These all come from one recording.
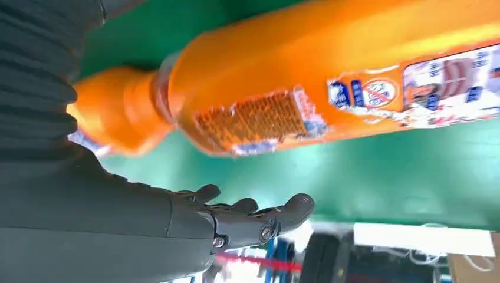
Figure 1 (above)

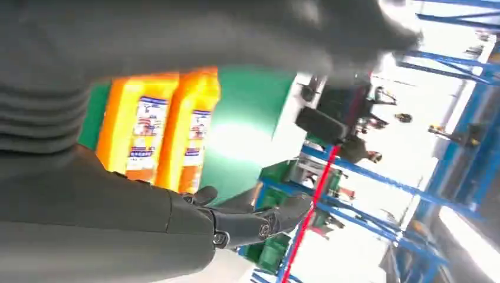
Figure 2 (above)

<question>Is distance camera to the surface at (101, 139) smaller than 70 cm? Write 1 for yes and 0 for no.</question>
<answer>1</answer>
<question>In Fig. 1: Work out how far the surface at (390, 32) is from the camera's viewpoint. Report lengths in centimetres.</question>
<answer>9.5 cm.</answer>
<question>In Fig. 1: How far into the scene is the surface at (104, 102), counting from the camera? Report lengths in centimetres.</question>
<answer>I'd estimate 20.0 cm.</answer>
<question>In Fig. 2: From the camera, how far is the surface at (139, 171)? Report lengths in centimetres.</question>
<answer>The depth is 34.5 cm.</answer>
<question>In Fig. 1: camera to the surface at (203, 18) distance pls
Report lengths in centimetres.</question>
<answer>Maybe 16.1 cm.</answer>
